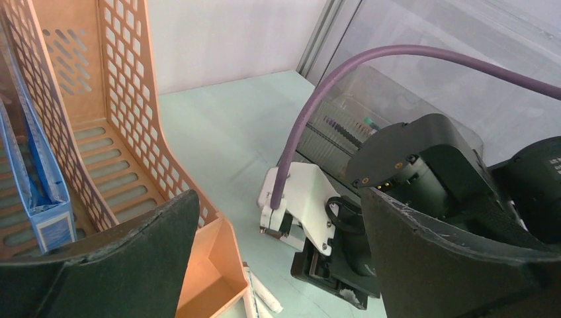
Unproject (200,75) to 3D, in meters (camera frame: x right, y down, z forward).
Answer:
(-0.160, -0.165, 0.556)

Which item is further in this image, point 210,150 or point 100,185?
point 210,150

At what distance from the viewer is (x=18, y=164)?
0.163m

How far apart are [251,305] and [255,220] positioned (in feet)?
0.393

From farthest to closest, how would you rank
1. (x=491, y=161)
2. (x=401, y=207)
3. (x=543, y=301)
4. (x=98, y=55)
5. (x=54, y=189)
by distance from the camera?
(x=491, y=161)
(x=98, y=55)
(x=54, y=189)
(x=401, y=207)
(x=543, y=301)

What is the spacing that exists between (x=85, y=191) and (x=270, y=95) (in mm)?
429

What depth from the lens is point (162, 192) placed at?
0.360m

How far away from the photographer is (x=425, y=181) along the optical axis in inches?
6.25

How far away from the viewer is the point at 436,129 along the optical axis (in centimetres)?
15.7

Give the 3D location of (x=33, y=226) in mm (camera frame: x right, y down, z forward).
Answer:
(-136, 36, 154)

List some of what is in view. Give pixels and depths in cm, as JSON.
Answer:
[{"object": "blue folder", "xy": [40, 179], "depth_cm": 17.1}]

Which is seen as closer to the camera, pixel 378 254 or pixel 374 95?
pixel 378 254

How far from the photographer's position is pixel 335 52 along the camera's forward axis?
28.84 inches

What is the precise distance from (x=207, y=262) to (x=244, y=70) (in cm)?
44.2

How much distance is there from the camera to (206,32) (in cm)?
49.6

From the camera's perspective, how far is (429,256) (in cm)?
8.1

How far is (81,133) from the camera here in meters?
0.385

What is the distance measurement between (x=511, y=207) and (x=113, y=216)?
300mm
